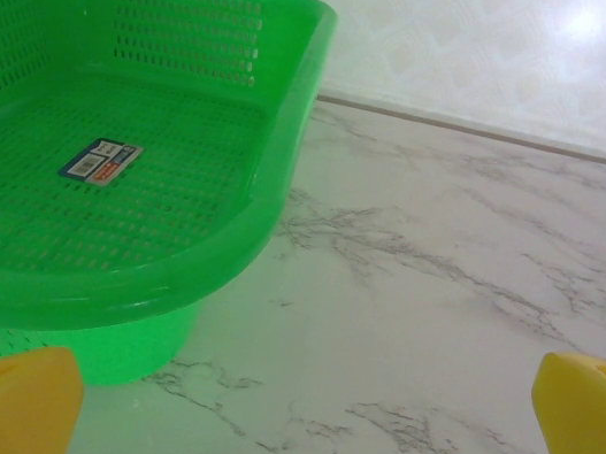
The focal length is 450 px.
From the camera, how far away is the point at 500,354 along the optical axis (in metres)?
0.240

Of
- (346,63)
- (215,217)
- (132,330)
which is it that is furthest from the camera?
(346,63)

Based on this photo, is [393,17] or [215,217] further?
[393,17]

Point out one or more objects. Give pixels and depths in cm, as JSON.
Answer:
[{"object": "green perforated plastic tray", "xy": [269, 179], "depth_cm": 16.4}]

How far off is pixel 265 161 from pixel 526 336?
0.606 feet

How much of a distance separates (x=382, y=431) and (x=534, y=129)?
1.258 feet

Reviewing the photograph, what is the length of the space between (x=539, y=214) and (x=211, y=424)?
0.300 meters

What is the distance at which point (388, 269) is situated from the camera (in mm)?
279

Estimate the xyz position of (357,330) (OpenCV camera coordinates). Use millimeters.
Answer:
(29, 55, 238)

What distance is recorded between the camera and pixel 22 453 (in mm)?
77

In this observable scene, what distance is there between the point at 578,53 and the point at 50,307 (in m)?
0.473

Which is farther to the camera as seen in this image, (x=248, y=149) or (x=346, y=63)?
(x=346, y=63)

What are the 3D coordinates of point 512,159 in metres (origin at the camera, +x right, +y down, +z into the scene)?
(0.199, -0.065, 0.428)

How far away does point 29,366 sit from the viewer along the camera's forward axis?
3.19 inches

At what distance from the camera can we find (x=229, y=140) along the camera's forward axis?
359mm

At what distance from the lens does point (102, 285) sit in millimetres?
112

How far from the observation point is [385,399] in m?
0.209

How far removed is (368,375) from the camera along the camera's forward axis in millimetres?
218
